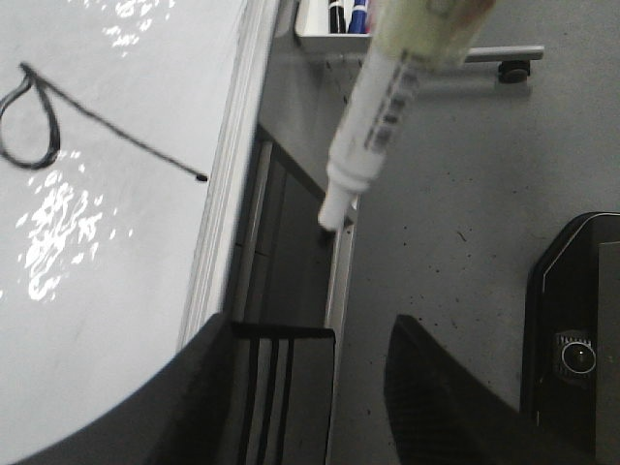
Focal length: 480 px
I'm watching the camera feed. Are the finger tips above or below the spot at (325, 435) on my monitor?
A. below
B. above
B.
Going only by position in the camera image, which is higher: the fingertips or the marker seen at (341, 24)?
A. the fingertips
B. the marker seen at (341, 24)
B.
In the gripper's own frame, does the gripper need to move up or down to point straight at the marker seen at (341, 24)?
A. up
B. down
A.
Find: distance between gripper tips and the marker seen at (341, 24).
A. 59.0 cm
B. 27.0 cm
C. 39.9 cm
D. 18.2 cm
C.
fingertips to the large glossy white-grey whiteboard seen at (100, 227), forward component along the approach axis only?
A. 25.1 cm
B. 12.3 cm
B.
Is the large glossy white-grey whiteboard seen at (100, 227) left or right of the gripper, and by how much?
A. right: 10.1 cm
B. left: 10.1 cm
B.
